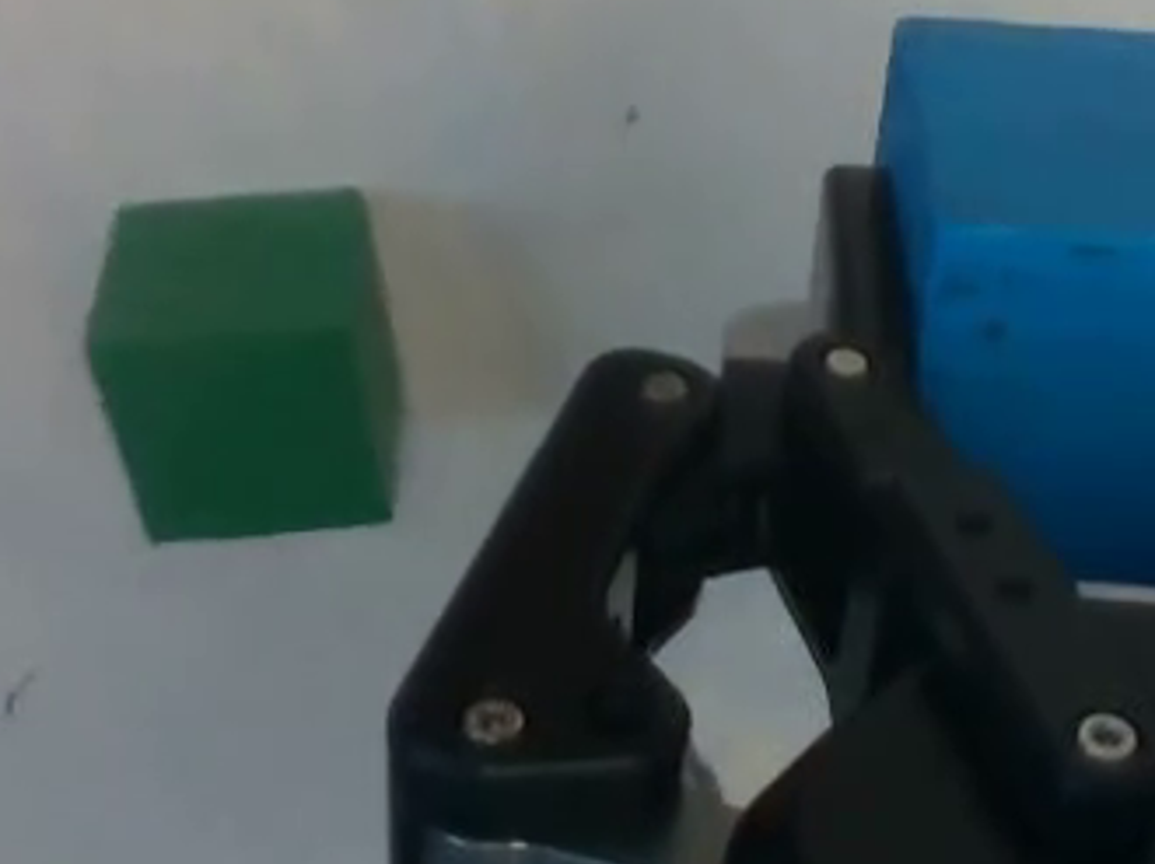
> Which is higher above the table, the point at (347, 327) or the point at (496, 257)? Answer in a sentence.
The point at (347, 327) is higher.
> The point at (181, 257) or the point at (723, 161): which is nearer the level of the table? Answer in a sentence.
It's the point at (723, 161).
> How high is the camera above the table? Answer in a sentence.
It's 15.3 inches up.
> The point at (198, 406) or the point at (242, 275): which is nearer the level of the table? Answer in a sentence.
It's the point at (242, 275).
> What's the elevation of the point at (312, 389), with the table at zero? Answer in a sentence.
It's 1.9 inches up.
